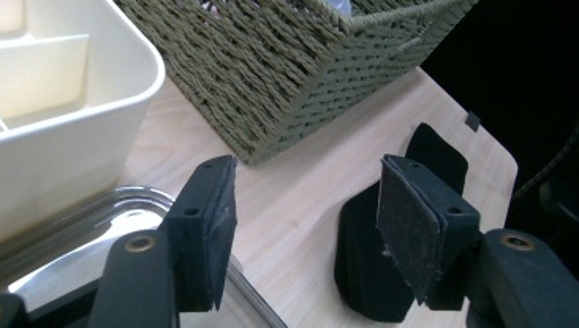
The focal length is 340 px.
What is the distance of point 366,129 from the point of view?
34.5cm

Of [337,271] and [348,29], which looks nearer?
[348,29]

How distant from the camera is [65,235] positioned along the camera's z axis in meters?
0.158

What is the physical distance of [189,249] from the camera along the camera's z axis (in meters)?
0.071

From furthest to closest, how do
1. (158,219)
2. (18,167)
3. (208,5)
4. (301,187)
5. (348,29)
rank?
1. (301,187)
2. (208,5)
3. (158,219)
4. (348,29)
5. (18,167)

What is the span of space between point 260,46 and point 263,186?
93 mm

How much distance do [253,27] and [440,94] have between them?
389 mm

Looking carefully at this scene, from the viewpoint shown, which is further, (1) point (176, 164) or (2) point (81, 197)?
(1) point (176, 164)

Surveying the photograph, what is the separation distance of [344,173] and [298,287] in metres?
0.113

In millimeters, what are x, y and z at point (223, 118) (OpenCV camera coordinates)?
(-45, -31, 233)

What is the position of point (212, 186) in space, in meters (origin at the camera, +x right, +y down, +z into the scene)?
(-0.019, 0.005, 0.084)

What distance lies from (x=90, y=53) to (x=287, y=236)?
0.155 meters

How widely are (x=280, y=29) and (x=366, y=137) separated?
18.1cm

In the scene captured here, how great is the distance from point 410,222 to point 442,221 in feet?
0.042

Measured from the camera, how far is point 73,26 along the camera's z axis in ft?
0.572

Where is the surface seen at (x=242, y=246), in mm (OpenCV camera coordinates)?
(-28, 49, 204)

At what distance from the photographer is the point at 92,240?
0.535 feet

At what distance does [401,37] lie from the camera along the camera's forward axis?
0.264 m

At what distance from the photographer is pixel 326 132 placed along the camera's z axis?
12.18 inches

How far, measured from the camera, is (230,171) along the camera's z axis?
3.74 inches

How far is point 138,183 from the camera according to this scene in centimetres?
19.3

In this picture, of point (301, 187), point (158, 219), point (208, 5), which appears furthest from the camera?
point (301, 187)
